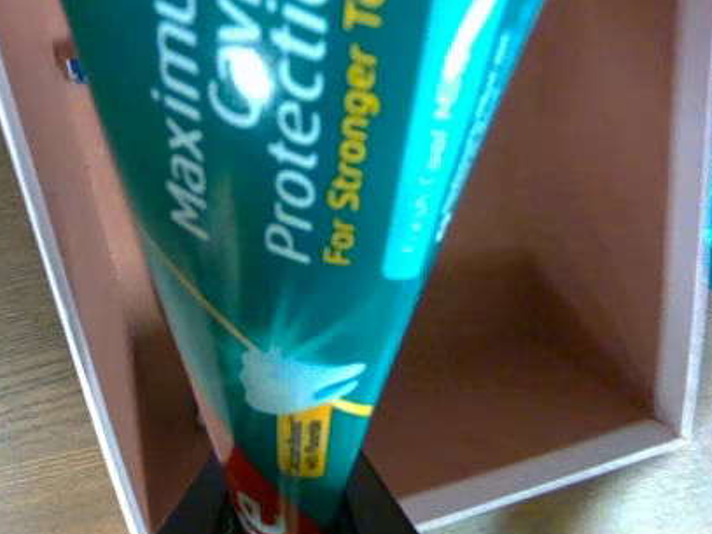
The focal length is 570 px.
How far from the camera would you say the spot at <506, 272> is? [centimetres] 28
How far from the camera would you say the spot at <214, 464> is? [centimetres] 8
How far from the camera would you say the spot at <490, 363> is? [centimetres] 28
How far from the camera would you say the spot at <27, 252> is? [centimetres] 21
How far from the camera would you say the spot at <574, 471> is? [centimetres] 21
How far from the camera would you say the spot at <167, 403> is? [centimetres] 25
